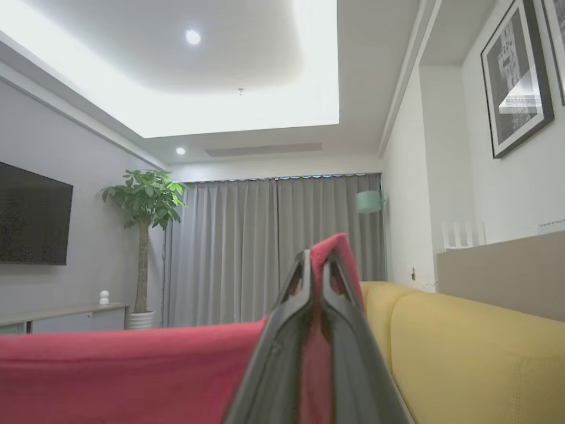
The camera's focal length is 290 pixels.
Of pixel (185, 185) and the potted plant at pixel (143, 199), the more remote from the camera is pixel (185, 185).
The camera is separated from pixel (61, 22) by 2.14 meters.
Relative to the camera, pixel (391, 160) sits at a depth of 3.02 meters.
